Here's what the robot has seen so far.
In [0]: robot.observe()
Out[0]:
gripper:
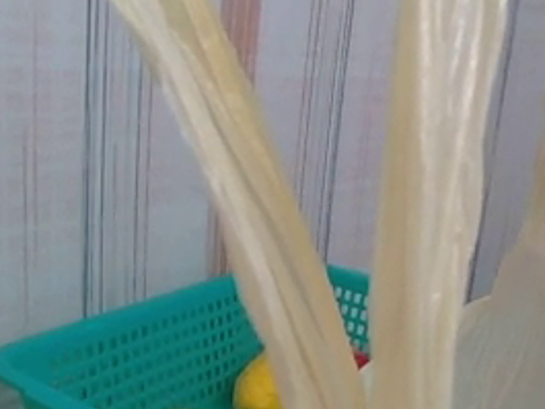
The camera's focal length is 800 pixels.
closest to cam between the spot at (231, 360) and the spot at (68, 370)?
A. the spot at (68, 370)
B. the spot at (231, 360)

A. the spot at (68, 370)

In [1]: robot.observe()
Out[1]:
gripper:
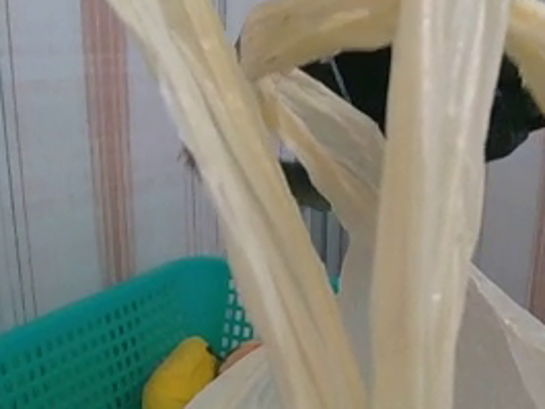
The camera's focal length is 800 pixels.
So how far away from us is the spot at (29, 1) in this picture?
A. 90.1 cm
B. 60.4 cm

B. 60.4 cm

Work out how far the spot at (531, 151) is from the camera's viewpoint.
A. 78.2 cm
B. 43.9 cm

A. 78.2 cm

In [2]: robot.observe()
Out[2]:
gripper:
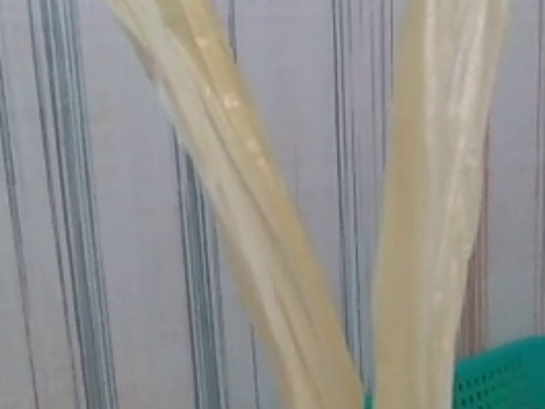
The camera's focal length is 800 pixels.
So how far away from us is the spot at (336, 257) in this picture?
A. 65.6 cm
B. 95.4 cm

A. 65.6 cm

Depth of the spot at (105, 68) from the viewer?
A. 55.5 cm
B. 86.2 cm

A. 55.5 cm

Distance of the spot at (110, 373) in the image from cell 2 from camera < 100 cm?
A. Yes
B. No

A. Yes

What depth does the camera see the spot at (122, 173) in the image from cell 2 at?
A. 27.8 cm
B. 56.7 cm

B. 56.7 cm

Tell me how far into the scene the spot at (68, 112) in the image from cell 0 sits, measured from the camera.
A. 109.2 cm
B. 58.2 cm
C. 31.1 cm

B. 58.2 cm

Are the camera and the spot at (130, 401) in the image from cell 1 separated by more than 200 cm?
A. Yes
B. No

B. No

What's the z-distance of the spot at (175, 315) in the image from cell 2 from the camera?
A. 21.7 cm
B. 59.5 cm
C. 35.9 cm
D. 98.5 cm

B. 59.5 cm

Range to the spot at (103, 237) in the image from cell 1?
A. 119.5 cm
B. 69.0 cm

B. 69.0 cm

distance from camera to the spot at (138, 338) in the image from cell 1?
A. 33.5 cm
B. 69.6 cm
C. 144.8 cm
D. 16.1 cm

B. 69.6 cm

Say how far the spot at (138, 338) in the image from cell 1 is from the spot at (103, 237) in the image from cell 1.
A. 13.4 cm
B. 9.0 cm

B. 9.0 cm

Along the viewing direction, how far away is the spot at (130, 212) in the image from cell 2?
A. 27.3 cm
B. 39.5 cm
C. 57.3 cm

C. 57.3 cm

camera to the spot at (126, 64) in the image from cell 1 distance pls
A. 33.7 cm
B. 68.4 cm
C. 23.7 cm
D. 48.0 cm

B. 68.4 cm

